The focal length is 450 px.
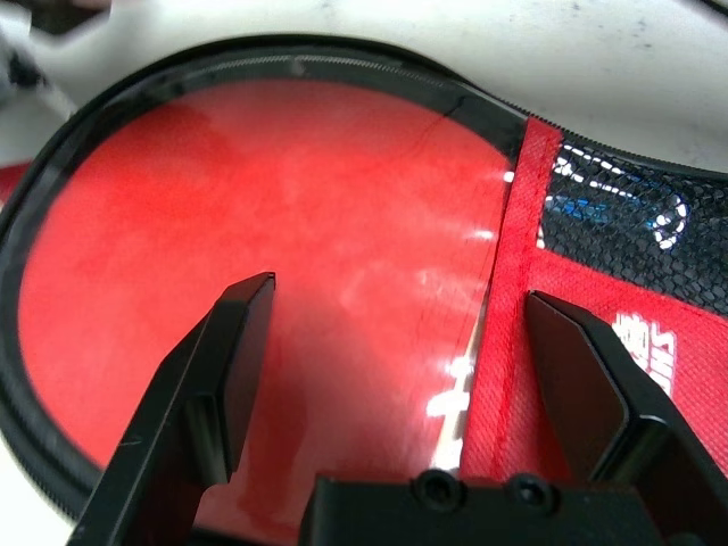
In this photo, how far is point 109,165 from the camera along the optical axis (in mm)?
149

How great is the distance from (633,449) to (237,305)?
3.37 inches

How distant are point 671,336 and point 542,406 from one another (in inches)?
1.74

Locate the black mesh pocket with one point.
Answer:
[614,199]

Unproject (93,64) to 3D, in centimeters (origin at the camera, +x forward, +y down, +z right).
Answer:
(20.8, -9.9, -12.6)

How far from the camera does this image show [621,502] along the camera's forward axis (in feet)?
0.198

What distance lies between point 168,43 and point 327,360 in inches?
7.27

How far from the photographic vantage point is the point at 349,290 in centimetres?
13.4

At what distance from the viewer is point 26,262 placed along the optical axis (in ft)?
0.448

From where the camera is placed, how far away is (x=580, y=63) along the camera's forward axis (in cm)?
21.4

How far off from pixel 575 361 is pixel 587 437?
17 millimetres

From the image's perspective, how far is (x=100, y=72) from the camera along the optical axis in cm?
20.7

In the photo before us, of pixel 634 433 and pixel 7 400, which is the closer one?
pixel 634 433

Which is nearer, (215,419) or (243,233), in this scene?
(215,419)

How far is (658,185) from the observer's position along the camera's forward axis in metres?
0.146

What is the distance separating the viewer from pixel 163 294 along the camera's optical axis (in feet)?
0.440

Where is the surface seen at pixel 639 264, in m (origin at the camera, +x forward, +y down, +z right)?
(0.136, -0.004, 0.084)
